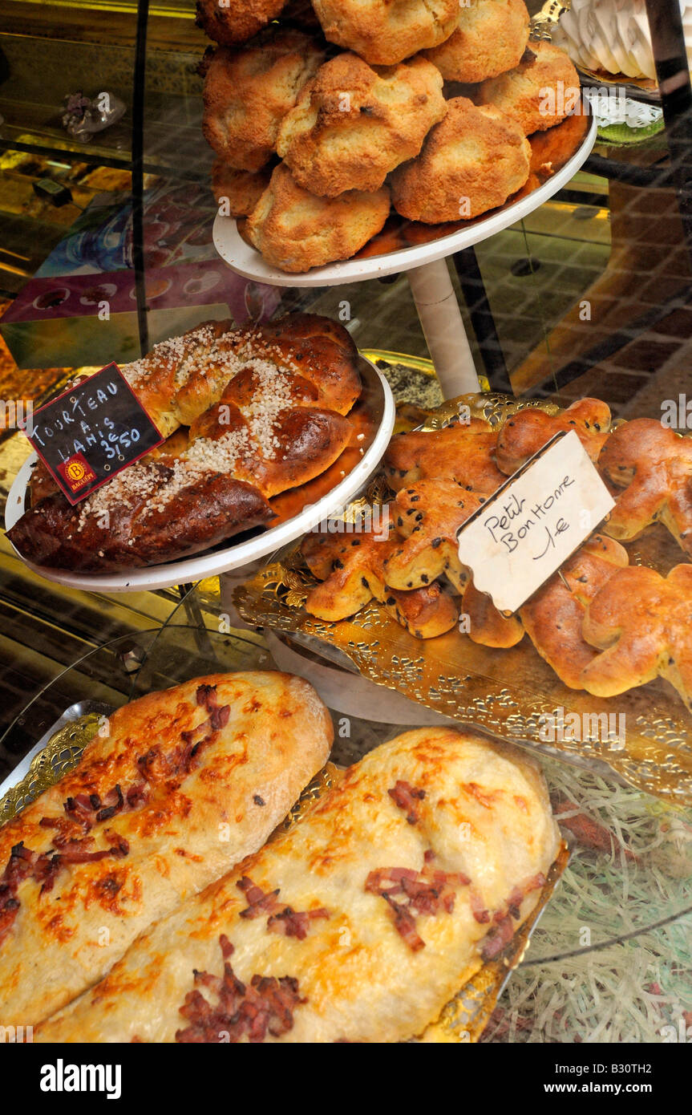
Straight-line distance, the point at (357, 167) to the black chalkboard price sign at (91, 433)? Approximately 24.4 cm.
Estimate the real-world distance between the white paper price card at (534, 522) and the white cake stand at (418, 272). Approximately 29.9 cm.
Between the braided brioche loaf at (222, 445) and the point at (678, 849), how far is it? Approximately 40.0 cm.
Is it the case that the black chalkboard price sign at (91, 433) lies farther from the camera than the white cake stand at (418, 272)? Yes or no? No.
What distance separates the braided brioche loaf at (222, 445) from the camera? Approximately 91.4 cm.
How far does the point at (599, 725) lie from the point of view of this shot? Approximately 78.0 cm.
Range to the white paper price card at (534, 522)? Approximately 81.1 cm.
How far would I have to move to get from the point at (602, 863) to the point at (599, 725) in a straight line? Approximately 8.3 cm.
